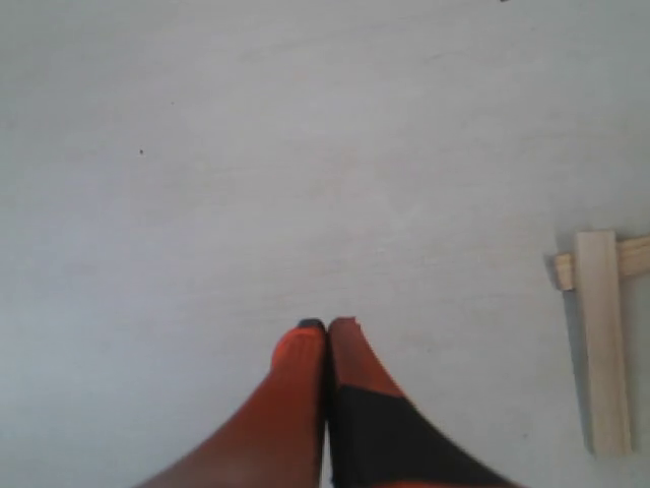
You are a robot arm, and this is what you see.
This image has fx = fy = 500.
What distance is the spot at (210,379) from the camera at in centimetres? Number only. 26.5
Please tell me the depth of the spot at (480,325) as seen from the camera. Use centimetres. Number only. 25.7
Measure how far the spot at (122,219) and the spot at (116,376) are from each other. Use centimetres. Number only. 8.5
What depth does the camera see the spot at (116,376) at in centimetres? Number only. 26.9
Work out how far the spot at (122,219) is from the camera's viewpoint. Use centimetres. Number only. 28.2
Estimate depth: the spot at (108,157). Use centimetres. Number only. 28.8
Please compare the spot at (315,372) and the spot at (399,275) and say which is nearer to the camera. spot at (315,372)
What's the 3D distance the spot at (108,157) to the spot at (315,372) in centimetres? Number only. 24.1
